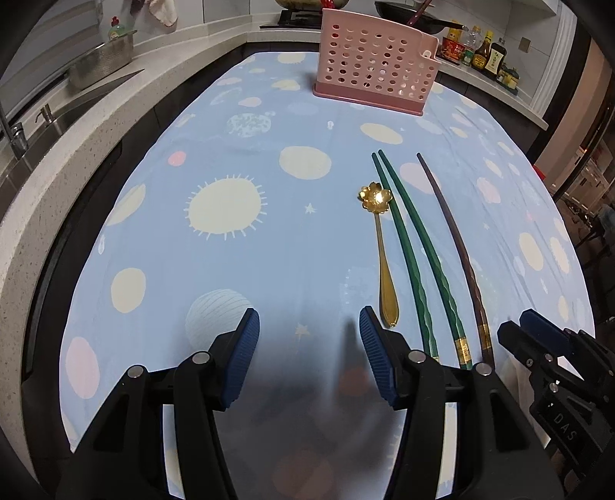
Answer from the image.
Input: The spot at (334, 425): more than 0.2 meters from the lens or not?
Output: no
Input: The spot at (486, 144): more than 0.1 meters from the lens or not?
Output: yes
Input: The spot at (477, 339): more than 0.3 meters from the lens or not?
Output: no
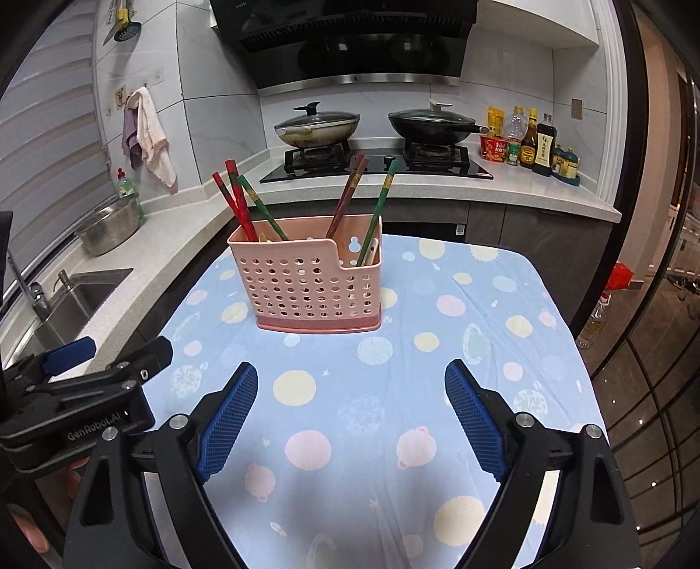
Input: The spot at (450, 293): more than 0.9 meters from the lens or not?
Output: no
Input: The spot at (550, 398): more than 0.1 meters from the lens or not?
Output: yes
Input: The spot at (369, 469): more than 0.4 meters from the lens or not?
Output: no
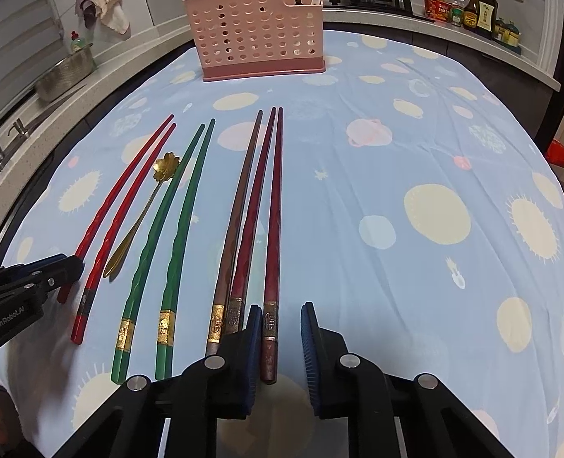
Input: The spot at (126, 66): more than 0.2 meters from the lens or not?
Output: yes
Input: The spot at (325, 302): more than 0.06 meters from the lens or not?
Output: yes
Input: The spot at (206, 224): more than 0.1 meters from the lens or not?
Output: yes
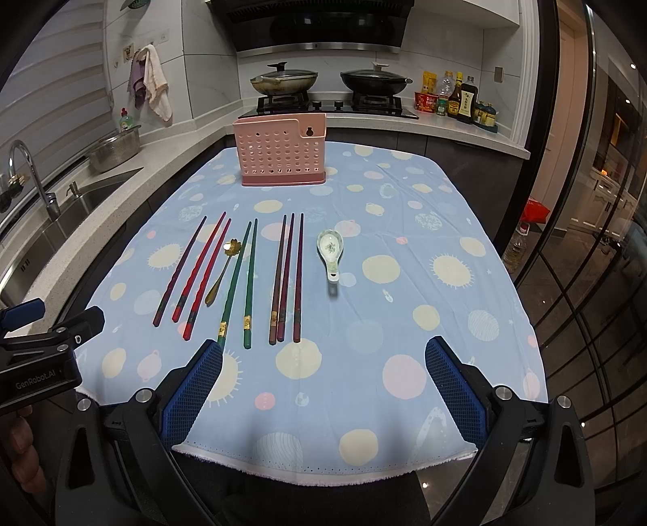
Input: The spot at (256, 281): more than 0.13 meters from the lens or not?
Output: yes
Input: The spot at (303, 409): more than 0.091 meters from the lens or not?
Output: yes
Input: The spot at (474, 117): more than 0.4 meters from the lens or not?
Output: yes
